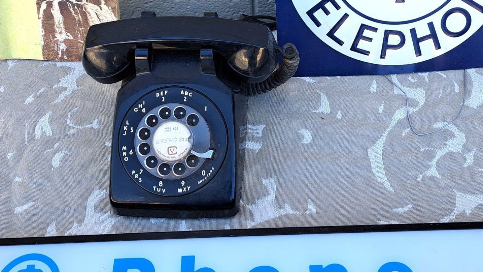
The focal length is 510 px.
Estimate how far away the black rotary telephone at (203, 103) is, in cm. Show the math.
Opposite edges: (82, 63), (298, 63)
Real size parallel to the image plane ~ 29.3 cm
Apparent size = 298 - 82 = 216 px
Distance from the camera = focal length * real size / apparent size = 510 * 29.3 / 216 = 69.2 cm
